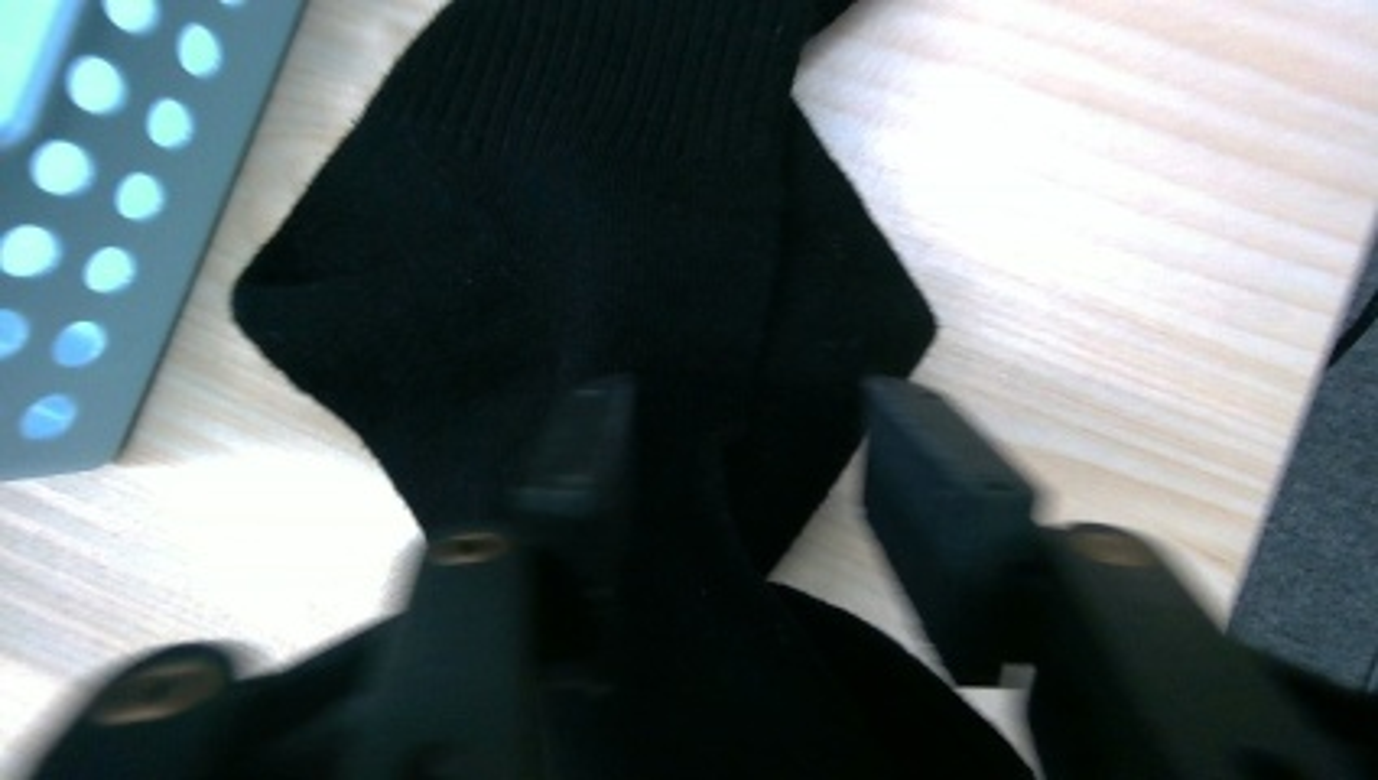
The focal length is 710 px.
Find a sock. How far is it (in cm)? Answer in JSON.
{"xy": [524, 248], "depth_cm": 13.7}
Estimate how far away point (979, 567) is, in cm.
7.0
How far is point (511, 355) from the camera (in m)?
0.137
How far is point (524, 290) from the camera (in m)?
0.137
